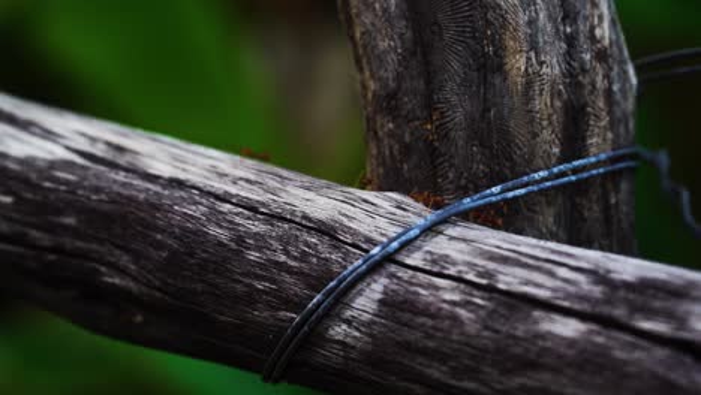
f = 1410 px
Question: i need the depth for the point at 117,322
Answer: 479 millimeters

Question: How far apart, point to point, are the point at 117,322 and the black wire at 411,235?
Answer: 127 millimeters

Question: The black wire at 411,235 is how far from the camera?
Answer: 403 millimeters

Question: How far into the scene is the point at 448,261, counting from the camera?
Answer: 395 millimeters

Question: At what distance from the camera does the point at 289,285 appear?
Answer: 415 millimeters

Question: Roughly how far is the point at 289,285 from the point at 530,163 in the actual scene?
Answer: 90 millimeters

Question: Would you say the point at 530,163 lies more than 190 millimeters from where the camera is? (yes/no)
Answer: yes

